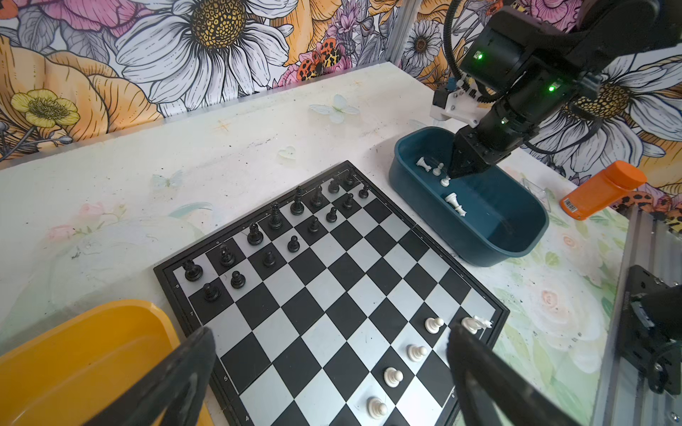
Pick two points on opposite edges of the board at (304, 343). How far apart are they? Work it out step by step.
Real span ≈ 32.7 cm
Edge pixels: (215, 393), (455, 260)
Apparent span = √((455 - 215)² + (393 - 260)²) = 274 px
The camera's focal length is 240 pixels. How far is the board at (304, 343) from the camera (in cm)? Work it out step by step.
Distance = focal length · real span / apparent span = 240 · 32.7 / 274 = 28.6 cm
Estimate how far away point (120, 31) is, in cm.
35.5
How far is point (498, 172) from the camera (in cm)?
42.7
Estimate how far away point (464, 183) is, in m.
0.477
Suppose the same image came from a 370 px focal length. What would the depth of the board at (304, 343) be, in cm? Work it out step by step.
Distance = focal length · real span / apparent span = 370 · 32.7 / 274 = 44.2 cm
